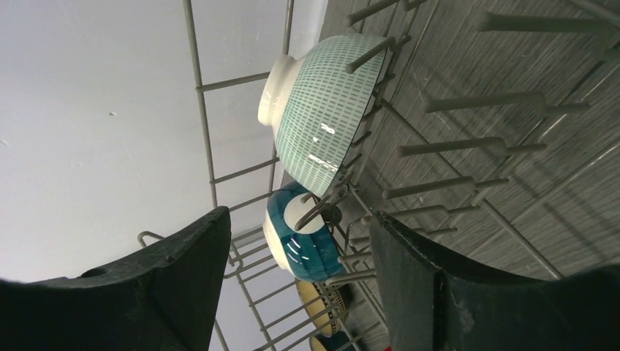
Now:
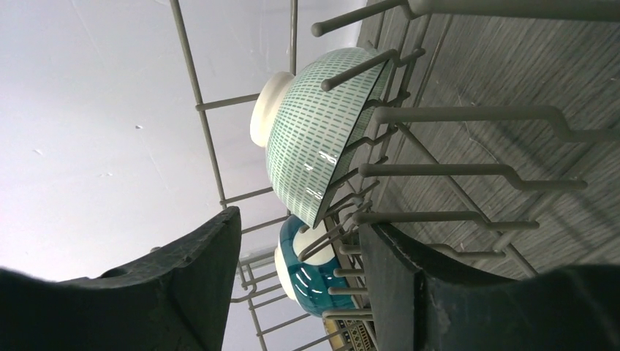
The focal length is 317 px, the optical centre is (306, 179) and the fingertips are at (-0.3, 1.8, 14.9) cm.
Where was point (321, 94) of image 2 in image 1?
[336, 76]
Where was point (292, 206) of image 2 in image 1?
[306, 176]
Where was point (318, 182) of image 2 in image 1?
[336, 153]
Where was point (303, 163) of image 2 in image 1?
[321, 137]
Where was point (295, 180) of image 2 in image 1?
[313, 153]
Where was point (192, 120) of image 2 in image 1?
[171, 105]
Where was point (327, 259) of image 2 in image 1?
[318, 228]
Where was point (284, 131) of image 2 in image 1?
[301, 109]
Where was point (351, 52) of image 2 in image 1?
[354, 38]
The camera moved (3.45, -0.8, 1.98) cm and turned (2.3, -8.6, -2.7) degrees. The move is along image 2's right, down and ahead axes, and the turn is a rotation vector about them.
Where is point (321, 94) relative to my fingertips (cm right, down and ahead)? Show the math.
In image 1: (336, 76)
Lens distortion: small
Without the rotation = (336, 76) rotated by (-2.3, 8.6, 2.7) degrees = (389, 90)
Parallax in x = 389 − 321 = 68 px
Pixels from centre = 389 − 306 = 83 px
Depth = (focal length × move right − pixels from centre × move ahead) ÷ parallax = (317 × 3.45 − 83 × 1.98) ÷ 68 = (1093.65 − 164.34) ÷ 68 = 929.31 ÷ 68 = 13.7 cm
Right of the camera = (x − centre x) × depth ÷ focal length = (321 − 306) × 13.7 ÷ 317 = 0.6 cm
Down from the camera = (y − centre y) × depth ÷ focal length = (94 − 179) × 13.7 ÷ 317 = -3.7 cm
Offset = (right, down, depth) − fingertips = (0.6, -3.7, 13.7) − (-0.3, 1.8, 14.9) = (0.9, -5.5, -1.2) cm
Between the fingers? no
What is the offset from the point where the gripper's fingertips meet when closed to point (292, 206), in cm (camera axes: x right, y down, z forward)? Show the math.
In image 1: (306, 176)
Lens distortion: small
Without the rotation = (306, 176) rotated by (-2.3, 8.6, 2.7) degrees = (354, 190)
Parallax in x = 354 − 292 = 62 px
Pixels from centre = 354 − 306 = 48 px
Depth = (focal length × move right − pixels from centre × move ahead) ÷ parallax = (317 × 3.45 − 48 × 1.98) ÷ 62 = (1093.65 − 95.04) ÷ 62 = 998.61 ÷ 62 = 16.1 cm
Right of the camera = (x − centre x) × depth ÷ focal length = (292 − 306) × 16.1 ÷ 317 = -0.7 cm
Down from the camera = (y − centre y) × depth ÷ focal length = (206 − 179) × 16.1 ÷ 317 = 1.4 cm
Offset = (right, down, depth) − fingertips = (-0.7, 1.4, 16.1) − (-0.3, 1.8, 14.9) = (-0.4, -0.4, 1.2) cm
Between the fingers? maybe
